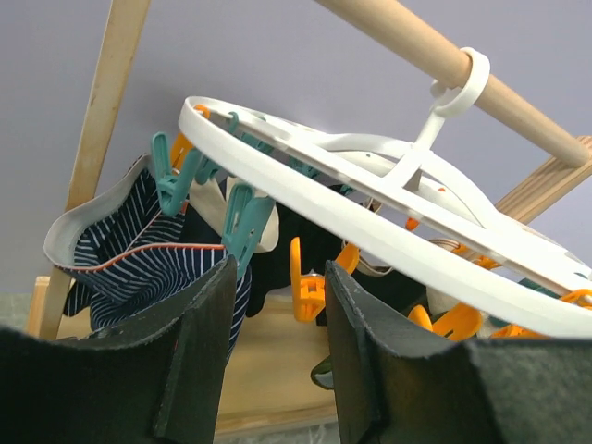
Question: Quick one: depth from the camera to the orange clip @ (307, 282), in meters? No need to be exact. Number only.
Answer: 0.19

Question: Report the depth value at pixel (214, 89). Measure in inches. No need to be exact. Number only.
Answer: 16

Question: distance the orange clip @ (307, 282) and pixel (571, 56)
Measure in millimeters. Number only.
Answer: 594

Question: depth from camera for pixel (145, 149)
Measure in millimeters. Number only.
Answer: 426

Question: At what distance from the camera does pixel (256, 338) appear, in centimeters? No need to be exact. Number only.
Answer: 70

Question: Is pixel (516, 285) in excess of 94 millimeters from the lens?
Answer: yes

